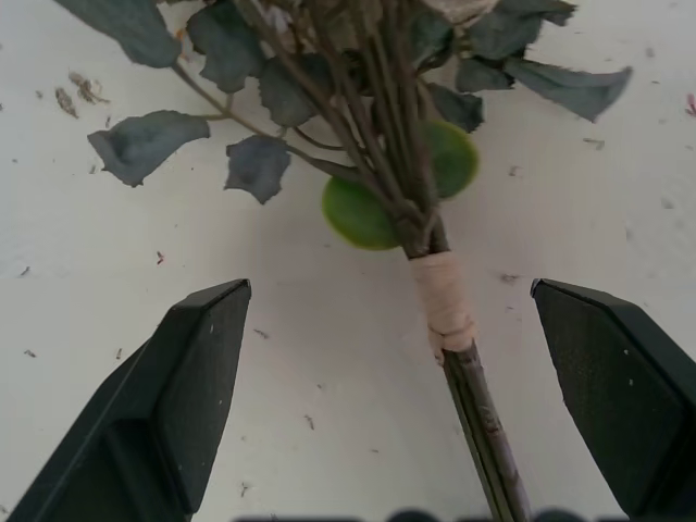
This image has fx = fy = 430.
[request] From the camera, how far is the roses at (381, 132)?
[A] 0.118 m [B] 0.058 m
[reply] [A] 0.118 m
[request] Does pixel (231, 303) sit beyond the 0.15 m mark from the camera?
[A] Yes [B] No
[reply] [B] No
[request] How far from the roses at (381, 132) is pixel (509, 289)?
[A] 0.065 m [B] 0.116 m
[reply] [A] 0.065 m
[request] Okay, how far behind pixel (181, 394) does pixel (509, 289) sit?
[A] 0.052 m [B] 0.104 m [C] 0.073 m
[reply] [C] 0.073 m
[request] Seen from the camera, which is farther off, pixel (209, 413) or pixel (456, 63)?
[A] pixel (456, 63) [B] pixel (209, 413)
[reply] [A] pixel (456, 63)
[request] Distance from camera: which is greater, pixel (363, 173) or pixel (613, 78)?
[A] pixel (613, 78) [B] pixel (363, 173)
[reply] [A] pixel (613, 78)
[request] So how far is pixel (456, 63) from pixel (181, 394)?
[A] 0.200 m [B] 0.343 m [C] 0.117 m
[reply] [C] 0.117 m
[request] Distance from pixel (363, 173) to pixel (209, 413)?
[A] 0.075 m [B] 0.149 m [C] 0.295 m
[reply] [A] 0.075 m
